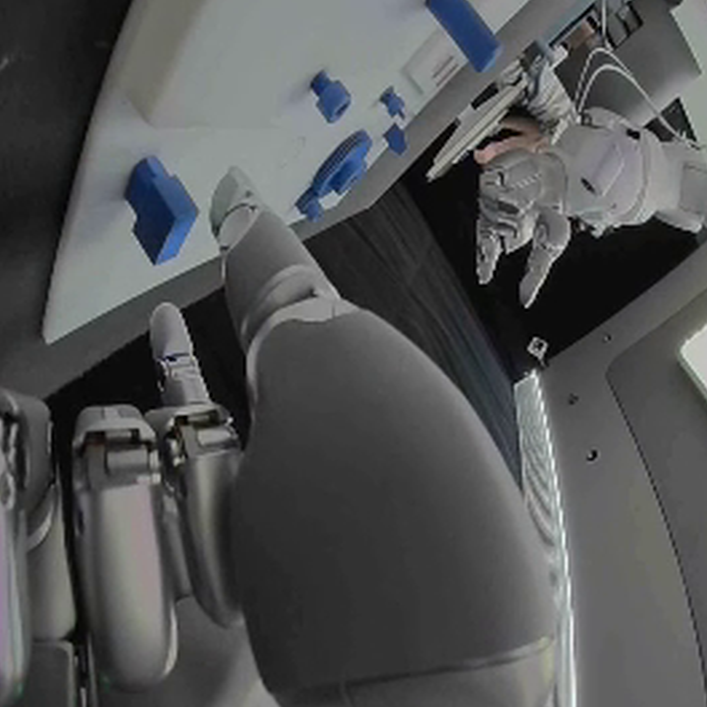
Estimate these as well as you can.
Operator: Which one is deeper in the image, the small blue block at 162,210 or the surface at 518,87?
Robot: The surface at 518,87.
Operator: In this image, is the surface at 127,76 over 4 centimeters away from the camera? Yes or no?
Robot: Yes.
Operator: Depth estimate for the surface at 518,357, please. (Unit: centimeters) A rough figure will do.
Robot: 326 centimeters.
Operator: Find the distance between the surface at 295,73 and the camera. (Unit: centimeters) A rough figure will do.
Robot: 12 centimeters.
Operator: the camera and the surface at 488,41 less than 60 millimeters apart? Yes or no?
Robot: No.
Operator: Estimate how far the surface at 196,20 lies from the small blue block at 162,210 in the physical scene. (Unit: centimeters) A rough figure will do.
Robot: 6 centimeters.
